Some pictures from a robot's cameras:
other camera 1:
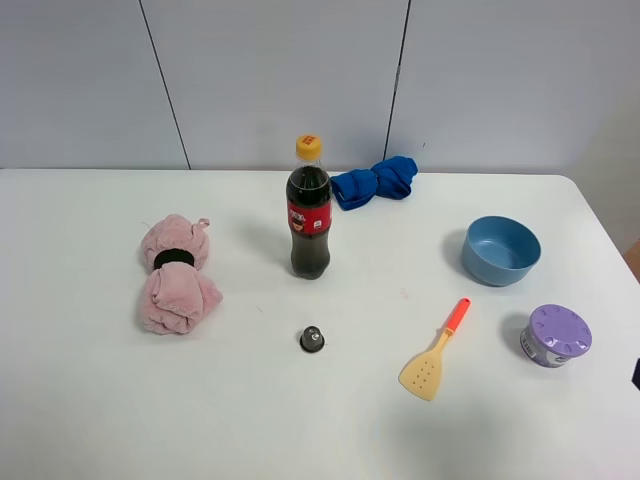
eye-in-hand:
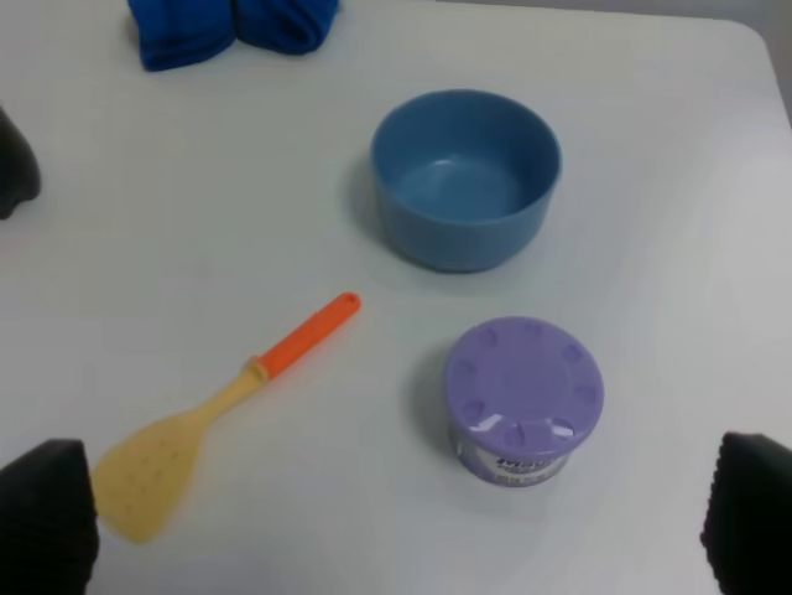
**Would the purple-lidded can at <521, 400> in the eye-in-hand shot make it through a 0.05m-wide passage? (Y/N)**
N

